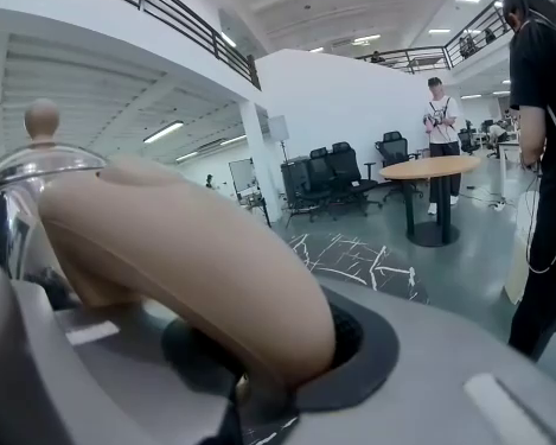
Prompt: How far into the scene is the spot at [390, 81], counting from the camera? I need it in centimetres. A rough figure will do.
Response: 272 centimetres

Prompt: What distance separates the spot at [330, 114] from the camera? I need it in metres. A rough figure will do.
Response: 3.34 metres

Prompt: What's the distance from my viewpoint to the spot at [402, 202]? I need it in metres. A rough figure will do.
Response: 2.58 metres

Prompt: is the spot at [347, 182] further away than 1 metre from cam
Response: Yes

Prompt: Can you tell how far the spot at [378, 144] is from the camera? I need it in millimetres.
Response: 2962 millimetres

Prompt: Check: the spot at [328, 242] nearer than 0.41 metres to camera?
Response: No

